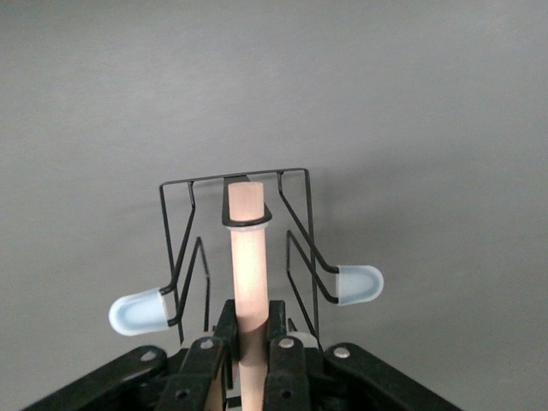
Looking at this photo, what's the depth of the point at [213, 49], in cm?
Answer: 33.8 cm or so.
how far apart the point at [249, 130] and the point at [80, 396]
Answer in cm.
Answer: Close to 30.1 cm.
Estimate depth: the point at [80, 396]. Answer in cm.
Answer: Estimated at 9.1 cm.
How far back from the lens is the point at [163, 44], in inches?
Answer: It's 13.1 in away.
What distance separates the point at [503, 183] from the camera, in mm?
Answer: I'd estimate 396 mm.
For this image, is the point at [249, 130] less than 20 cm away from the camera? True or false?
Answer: false
